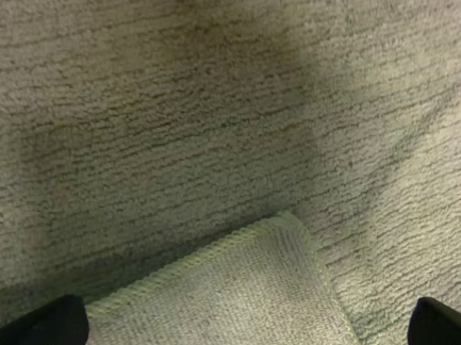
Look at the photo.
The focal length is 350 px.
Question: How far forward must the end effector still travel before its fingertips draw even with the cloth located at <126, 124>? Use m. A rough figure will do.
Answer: Projected onto the approach axis, the distance from the fingertips to the cloth located at <126, 124> comes to 0.05 m.

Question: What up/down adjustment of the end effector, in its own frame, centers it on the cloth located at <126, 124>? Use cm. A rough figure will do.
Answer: In gripper coordinates, the vertical correction needed to align with the cloth located at <126, 124> is 4 cm up.

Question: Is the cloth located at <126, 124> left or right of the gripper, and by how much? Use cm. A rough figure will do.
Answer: The left/right gap between the gripper fingers and the cloth located at <126, 124> measures 4 cm to the left.

